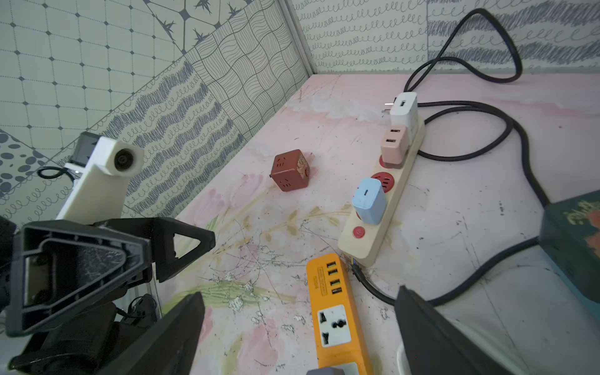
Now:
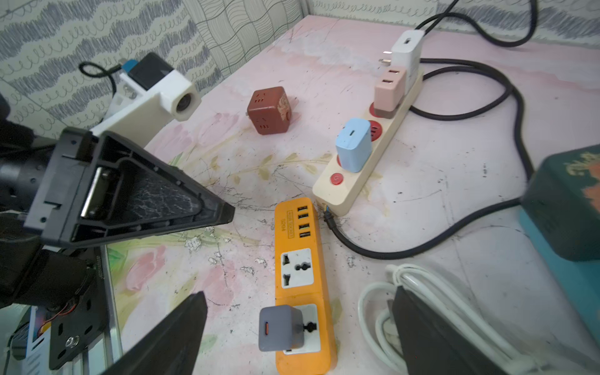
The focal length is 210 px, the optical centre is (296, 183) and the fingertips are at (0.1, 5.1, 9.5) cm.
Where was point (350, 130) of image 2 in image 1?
[364, 190]
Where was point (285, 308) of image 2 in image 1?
[328, 370]
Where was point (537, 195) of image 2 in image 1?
[549, 239]
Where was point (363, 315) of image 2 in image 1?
[402, 370]
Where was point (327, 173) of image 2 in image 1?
[349, 228]
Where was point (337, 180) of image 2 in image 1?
[359, 234]
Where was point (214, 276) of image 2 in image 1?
[258, 336]
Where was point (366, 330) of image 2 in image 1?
out of view
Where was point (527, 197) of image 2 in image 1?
[542, 239]
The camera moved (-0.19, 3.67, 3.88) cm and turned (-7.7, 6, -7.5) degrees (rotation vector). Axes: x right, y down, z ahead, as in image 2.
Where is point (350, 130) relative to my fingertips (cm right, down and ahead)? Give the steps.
In image 1: (364, 190)
Lens distortion: small, but non-square pixels can throw off triangulation
Depth by eye: about 23.5 cm
Right of the camera: about 6.0 cm
Down from the camera: about -5.6 cm
From the fingertips = (right, down, depth) - fingertips = (6.0, -5.6, 23.5) - (0.1, 5.1, 9.5) = (5.9, -10.7, 14.0) cm
Between the fingers? no
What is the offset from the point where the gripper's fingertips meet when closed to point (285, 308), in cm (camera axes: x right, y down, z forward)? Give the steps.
In image 1: (328, 370)
Lens distortion: small, but non-square pixels can throw off triangulation
Depth by eye: about 17.1 cm
Right of the camera: about -1.0 cm
Down from the camera: about 9.5 cm
From the fingertips = (right, down, depth) - fingertips = (-1.0, 9.5, 17.1) - (0.1, 5.1, 9.5) = (-1.1, 4.4, 7.6) cm
Between the fingers? no
